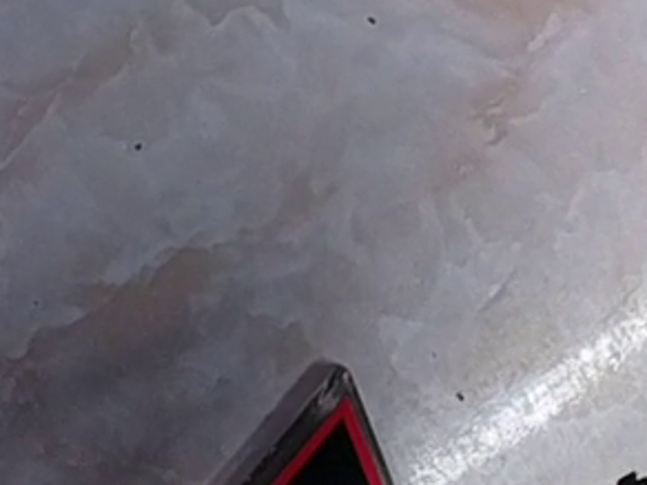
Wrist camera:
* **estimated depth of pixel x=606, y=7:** 187 mm
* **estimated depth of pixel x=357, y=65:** 179 mm
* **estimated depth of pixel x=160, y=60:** 173 mm
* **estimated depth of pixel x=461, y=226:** 182 mm
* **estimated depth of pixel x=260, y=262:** 176 mm
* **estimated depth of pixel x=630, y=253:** 188 mm
